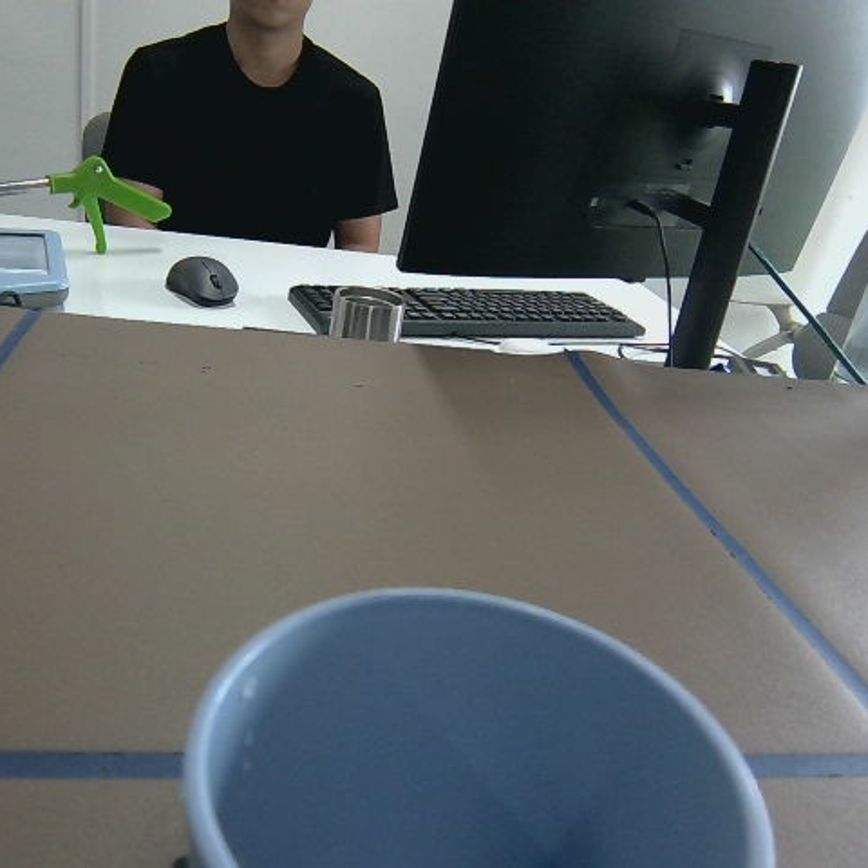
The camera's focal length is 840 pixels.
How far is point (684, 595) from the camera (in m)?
0.379
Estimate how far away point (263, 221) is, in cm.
144.0
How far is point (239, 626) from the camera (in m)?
0.319
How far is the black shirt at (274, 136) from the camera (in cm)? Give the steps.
Physical size ≈ 47.1 cm
Edge pixels: (110, 119), (387, 149)
Size in the image = sqrt((387 - 110)^2 + (149 - 119)^2) = 279 px
Distance from the camera = focal length * physical size / size in the image = 840 * 47.1 / 279 = 141.8 cm
